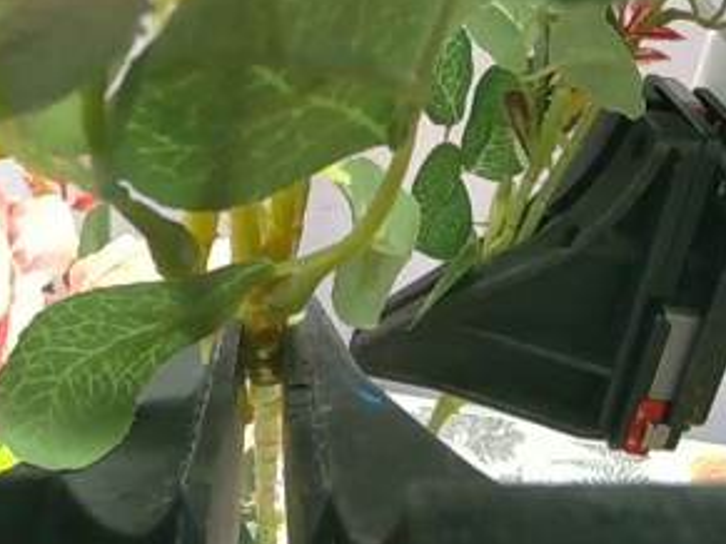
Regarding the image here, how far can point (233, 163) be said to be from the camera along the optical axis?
0.284 ft

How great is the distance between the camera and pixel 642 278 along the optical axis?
0.285 meters

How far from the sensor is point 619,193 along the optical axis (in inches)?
10.90

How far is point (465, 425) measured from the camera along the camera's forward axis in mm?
781

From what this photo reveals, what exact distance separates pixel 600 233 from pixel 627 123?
3.4cm

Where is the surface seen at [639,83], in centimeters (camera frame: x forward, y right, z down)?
(24.4, 6.8, -4.6)

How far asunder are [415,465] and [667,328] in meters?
0.218

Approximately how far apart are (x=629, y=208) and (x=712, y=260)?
0.026 metres

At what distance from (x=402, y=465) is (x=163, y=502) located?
0.070 feet

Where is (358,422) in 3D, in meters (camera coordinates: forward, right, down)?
(0.093, -0.001, 0.014)

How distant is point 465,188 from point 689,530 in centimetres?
25.8

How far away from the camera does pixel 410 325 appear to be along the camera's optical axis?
0.309m

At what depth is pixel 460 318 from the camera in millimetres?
305

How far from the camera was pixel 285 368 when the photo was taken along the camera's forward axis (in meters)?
0.116

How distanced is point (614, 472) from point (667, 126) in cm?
52.8

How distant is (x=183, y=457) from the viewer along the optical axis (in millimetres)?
83

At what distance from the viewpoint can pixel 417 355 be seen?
31.3cm

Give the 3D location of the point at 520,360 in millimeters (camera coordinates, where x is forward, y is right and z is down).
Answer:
(307, 47, 26)
